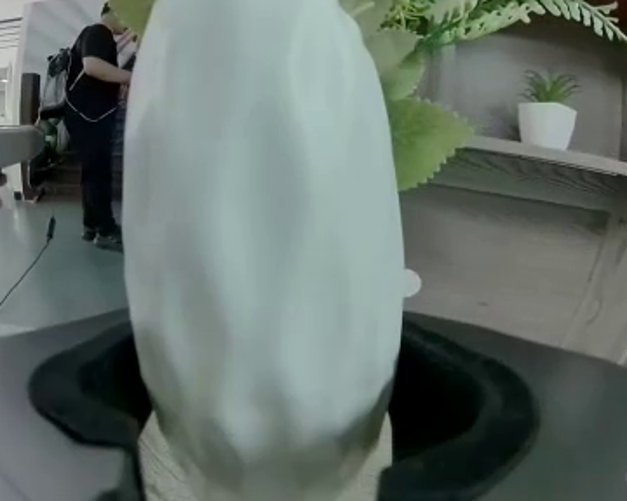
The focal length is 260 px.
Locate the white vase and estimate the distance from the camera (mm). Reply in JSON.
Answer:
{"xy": [263, 204], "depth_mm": 59}

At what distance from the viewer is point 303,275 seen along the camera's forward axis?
65 mm

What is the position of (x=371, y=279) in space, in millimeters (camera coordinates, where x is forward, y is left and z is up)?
(75, -16, -8)

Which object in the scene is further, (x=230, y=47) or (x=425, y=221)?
(x=425, y=221)

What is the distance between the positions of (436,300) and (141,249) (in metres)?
0.436

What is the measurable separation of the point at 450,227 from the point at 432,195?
0.053 m

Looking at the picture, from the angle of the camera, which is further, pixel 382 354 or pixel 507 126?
pixel 507 126

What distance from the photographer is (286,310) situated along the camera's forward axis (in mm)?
66

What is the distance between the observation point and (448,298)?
16.11 inches

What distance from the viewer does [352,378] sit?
0.258 ft

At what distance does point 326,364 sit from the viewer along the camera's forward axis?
2.87 inches

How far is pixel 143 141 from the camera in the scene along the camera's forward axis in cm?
5.6

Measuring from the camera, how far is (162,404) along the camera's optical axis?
7.6 cm

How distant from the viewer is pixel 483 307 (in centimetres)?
39.3

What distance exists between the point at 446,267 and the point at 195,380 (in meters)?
0.400

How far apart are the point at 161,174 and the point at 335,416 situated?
85 millimetres

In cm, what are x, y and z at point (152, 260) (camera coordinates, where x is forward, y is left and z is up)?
(6.3, 4.2, -0.4)

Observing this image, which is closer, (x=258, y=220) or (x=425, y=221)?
(x=258, y=220)
